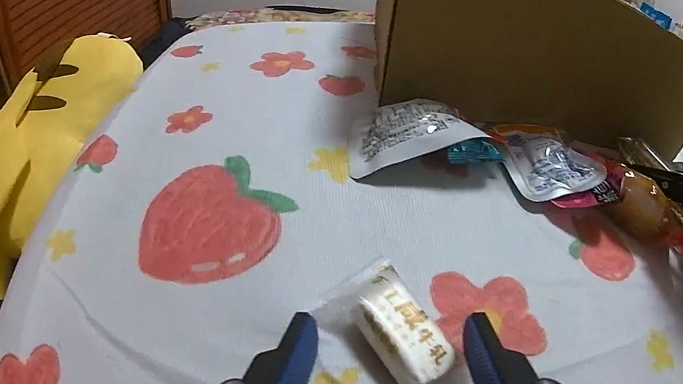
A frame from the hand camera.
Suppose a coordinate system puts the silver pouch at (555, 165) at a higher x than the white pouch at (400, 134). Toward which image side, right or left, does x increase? right
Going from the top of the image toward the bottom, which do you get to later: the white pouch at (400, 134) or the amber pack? the amber pack
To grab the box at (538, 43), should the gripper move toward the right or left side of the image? right
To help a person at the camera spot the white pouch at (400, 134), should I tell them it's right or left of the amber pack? left
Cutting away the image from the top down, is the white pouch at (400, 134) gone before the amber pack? yes
